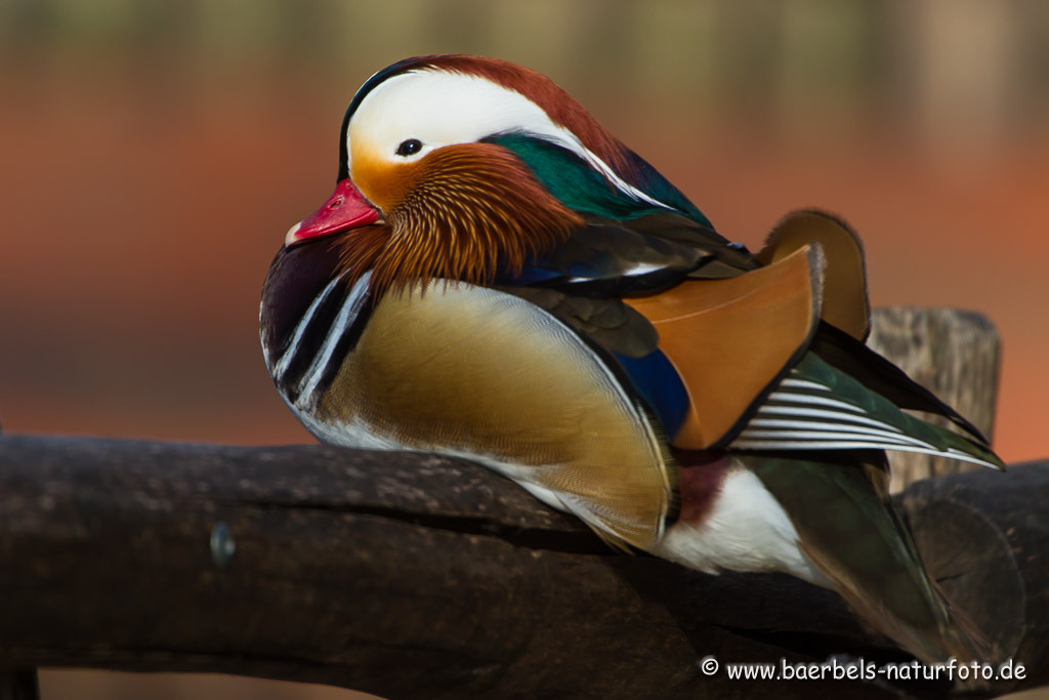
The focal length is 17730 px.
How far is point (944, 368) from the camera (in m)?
5.869
